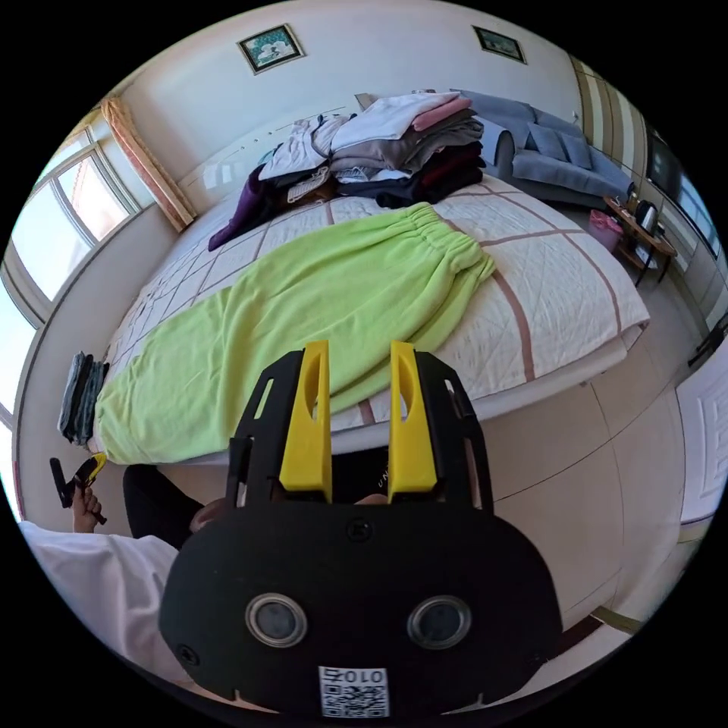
Q1. From where this photo was taken, how far away is pixel (186, 300)?
A1. Approximately 42.4 centimetres.

Q2. How distant is pixel (233, 377) from pixel (226, 371)?
A2. Looks like 1.5 centimetres.

Q3. Between pixel (265, 200) and pixel (233, 377), which is further from where the shot was taken?
A3. Pixel (265, 200) is the farther one.

Q4. Find the depth of pixel (325, 263).
A4. Roughly 28.2 centimetres from the viewpoint.

Q5. Distance from camera: which is greater, pixel (280, 283) or pixel (418, 345)?
A5. That would be pixel (280, 283).

Q6. Report the depth value at pixel (226, 371).
A6. Maybe 25.4 centimetres.

